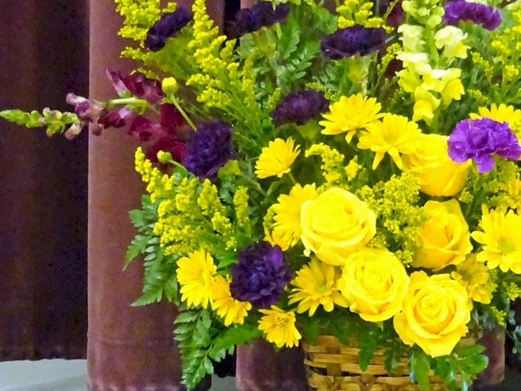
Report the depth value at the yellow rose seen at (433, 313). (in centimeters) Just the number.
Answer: 90.5
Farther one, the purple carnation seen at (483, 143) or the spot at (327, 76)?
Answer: spot at (327, 76)
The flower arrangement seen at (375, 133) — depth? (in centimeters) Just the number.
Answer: 94.0
